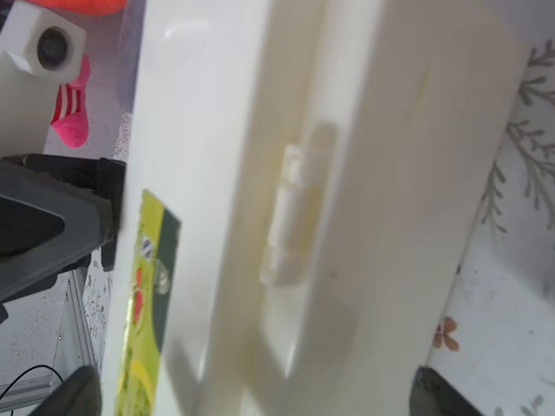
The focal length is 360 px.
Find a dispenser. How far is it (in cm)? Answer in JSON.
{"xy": [247, 92], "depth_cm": 7.7}
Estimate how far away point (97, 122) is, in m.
0.513
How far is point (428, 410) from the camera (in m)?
0.087
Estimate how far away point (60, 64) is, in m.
0.186
